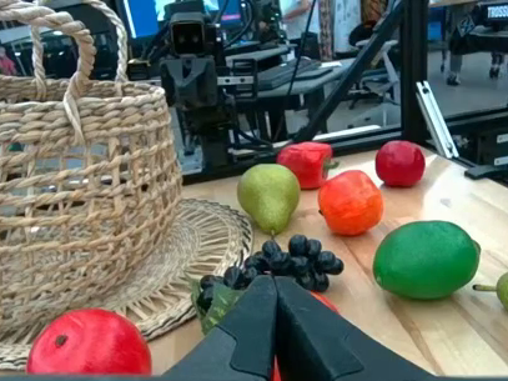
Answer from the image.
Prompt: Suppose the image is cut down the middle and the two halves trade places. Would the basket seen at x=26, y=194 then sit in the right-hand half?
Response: yes

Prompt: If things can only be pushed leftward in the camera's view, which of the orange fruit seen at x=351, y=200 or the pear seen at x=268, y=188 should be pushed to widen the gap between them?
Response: the pear

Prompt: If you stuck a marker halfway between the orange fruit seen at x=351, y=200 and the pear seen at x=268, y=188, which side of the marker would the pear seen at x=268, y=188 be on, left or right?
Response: left

